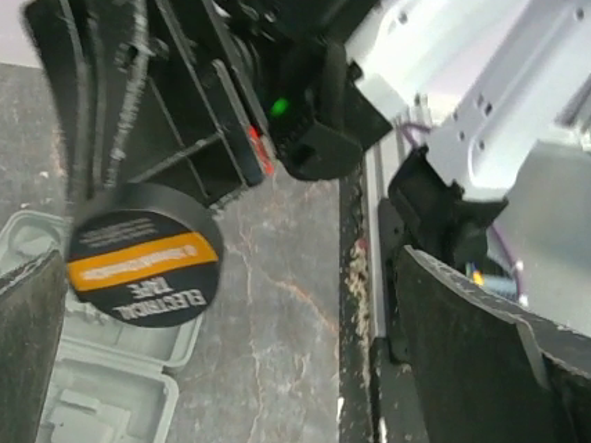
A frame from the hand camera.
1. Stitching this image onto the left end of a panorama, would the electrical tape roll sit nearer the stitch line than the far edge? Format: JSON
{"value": "no"}
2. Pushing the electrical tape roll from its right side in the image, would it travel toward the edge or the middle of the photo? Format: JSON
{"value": "the edge"}
